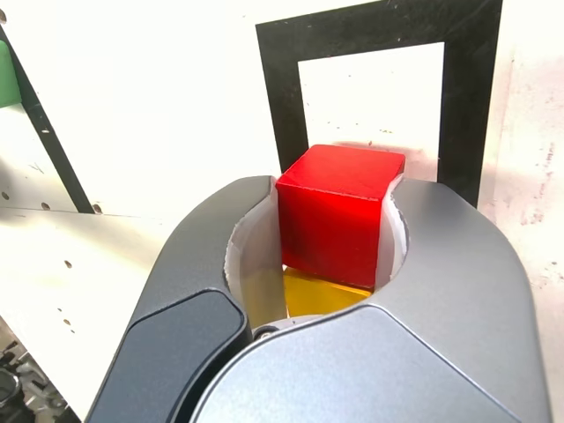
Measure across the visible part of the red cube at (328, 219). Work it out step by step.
Real size: about 5.4 cm
Endpoints: (315, 276), (347, 146)
Apparent size = sqrt((347 - 315)^2 + (276 - 146)^2) = 134 px
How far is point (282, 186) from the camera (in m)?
0.118
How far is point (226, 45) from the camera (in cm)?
16.7
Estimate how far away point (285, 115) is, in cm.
17.4
